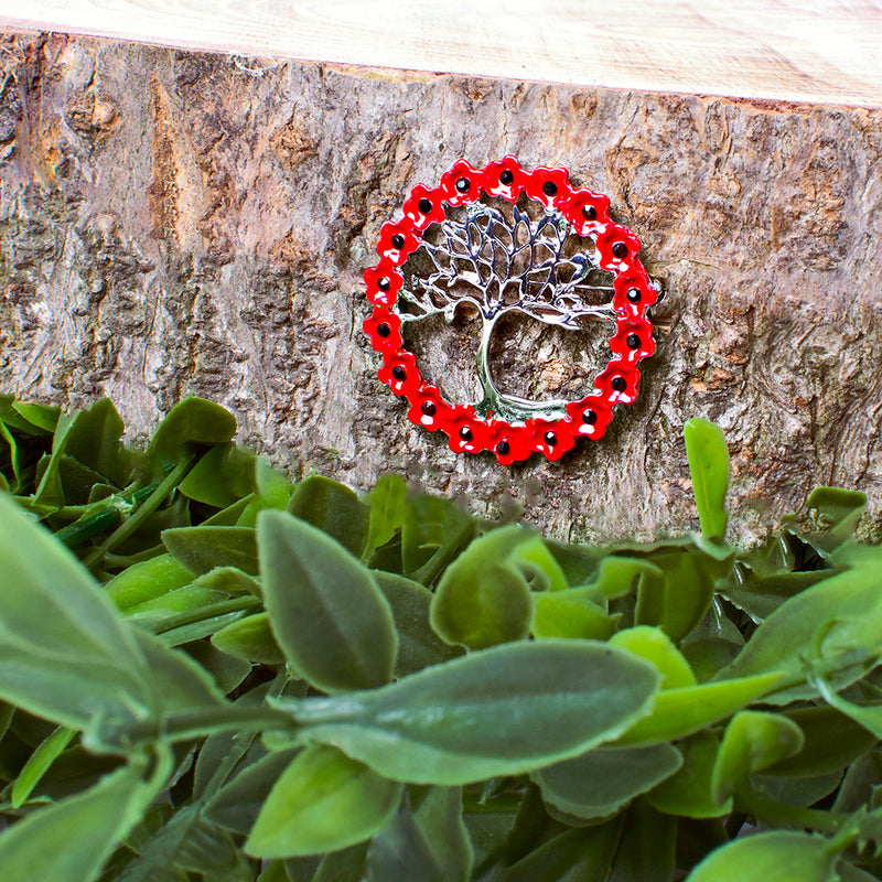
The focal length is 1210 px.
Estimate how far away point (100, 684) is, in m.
0.151
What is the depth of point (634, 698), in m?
0.150
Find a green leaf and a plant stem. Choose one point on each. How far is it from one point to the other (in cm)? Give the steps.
Green leaf: at (487, 710), depth: about 15.5 cm
Plant stem: at (207, 724), depth: about 14.2 cm
Gap in the image plane: about 3.3 cm
Depth gap = 15.5 - 14.2 = 1.3 cm
Distance = sqrt(gap in the image plane^2 + depth gap^2) = sqrt(3.3^2 + 1.3^2) = 3.5 cm
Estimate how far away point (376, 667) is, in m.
0.173
